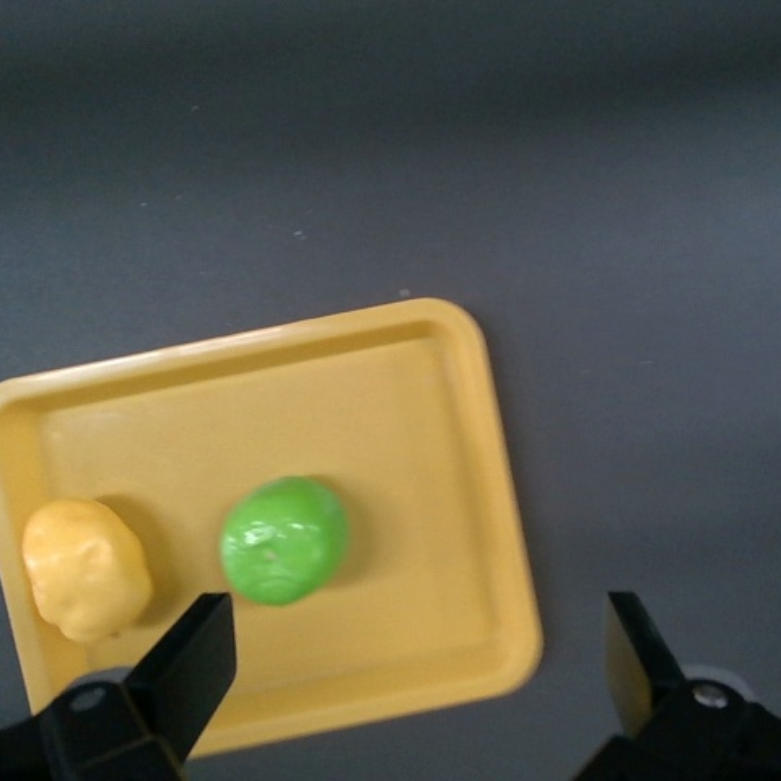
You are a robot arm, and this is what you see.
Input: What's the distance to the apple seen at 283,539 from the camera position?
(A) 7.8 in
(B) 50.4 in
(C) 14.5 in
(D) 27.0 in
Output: C
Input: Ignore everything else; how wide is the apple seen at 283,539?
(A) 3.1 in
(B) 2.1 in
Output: A
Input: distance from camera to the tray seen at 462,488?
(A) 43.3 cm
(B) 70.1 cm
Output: A
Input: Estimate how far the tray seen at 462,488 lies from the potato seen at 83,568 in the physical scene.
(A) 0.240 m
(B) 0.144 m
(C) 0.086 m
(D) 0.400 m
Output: A
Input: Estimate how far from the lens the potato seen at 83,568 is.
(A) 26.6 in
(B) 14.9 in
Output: B
